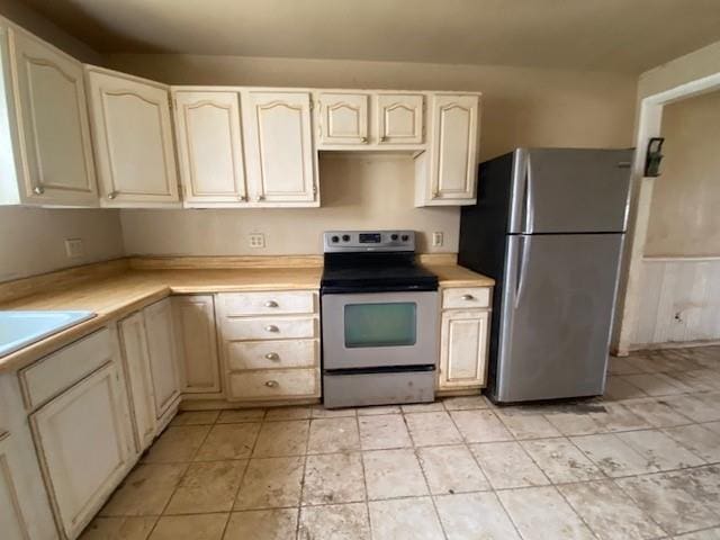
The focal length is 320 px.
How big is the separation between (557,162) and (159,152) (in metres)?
2.27

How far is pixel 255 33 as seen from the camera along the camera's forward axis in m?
1.87

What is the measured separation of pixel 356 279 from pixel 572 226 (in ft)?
4.16

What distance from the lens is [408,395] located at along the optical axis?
6.77ft

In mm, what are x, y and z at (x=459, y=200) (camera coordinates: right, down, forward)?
(667, -464, 2143)

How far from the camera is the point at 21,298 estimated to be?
60.8 inches

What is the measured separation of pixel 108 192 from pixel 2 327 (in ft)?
2.75

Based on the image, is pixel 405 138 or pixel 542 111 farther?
pixel 542 111

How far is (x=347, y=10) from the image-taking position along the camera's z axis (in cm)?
165

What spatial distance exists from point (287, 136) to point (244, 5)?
2.11 feet

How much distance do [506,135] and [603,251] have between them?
113cm

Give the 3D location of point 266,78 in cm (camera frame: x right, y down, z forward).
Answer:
(-65, -132, 220)

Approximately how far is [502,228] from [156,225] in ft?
7.70

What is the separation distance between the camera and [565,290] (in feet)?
6.23

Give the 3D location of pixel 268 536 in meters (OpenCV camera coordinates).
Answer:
(-0.36, 1.05, 1.26)

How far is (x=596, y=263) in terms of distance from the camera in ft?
6.17

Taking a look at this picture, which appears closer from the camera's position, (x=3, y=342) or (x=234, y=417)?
(x=3, y=342)

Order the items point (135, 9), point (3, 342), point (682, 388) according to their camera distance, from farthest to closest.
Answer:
point (682, 388), point (135, 9), point (3, 342)

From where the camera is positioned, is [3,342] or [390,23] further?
[390,23]

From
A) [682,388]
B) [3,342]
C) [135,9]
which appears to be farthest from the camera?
[682,388]

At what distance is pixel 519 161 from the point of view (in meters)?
1.74

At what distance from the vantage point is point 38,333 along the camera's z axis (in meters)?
1.06

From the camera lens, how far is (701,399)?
2.14m
